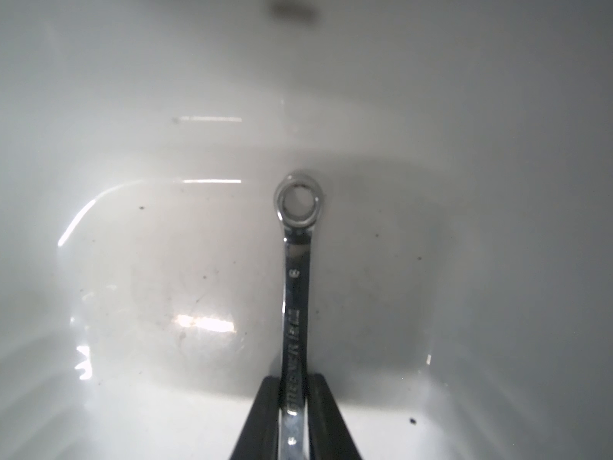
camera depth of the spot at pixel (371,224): 8.4cm.
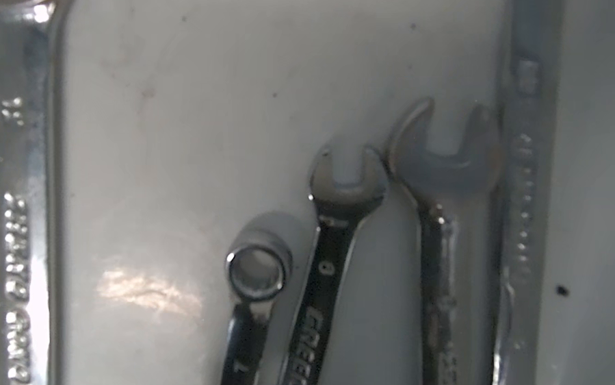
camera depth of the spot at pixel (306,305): 9.7cm.
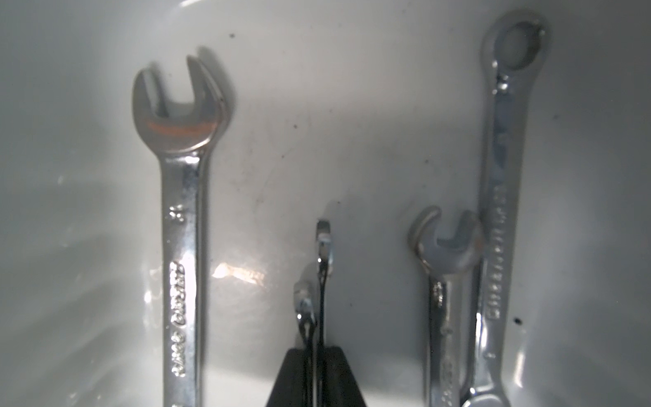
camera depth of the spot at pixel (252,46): 7.4cm.
